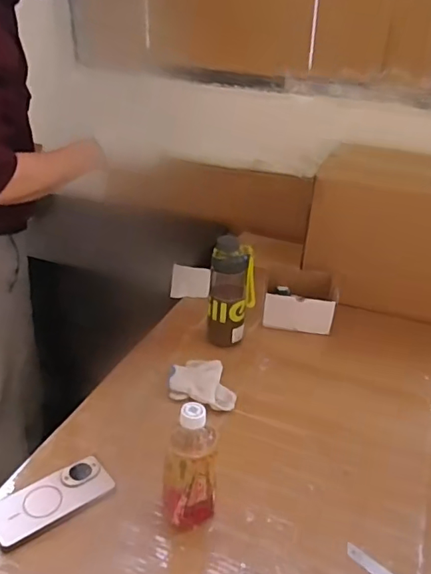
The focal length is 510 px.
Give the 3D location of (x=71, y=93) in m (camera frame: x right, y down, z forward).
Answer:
(-0.451, -0.599, 1.665)

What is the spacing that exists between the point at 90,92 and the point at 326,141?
2.444ft

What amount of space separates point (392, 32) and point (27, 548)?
1.373 meters

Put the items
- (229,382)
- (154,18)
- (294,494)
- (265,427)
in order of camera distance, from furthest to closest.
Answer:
(154,18) → (229,382) → (265,427) → (294,494)

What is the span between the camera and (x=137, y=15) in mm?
1576

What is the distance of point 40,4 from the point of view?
1.576 meters

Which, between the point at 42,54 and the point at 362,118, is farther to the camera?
the point at 42,54

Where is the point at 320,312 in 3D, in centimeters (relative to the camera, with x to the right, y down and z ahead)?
(21.9, 5.5, 105.9)

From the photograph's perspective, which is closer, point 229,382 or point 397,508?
point 397,508

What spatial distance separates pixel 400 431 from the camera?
82.8cm

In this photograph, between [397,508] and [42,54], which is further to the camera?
[42,54]

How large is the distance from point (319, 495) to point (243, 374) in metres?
0.302

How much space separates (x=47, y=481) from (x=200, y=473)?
9.47 inches

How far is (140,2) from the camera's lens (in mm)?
1564

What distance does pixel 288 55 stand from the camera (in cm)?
147.1

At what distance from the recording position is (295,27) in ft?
4.734

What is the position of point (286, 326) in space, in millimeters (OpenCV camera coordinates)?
(154, 89, 1095)

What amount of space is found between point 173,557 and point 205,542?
0.048m

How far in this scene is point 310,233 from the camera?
1.184 m

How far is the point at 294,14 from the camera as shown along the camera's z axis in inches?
56.35

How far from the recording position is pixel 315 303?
1.063 metres

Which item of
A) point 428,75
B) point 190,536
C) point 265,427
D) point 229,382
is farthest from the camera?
point 428,75

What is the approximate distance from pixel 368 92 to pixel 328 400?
898 millimetres
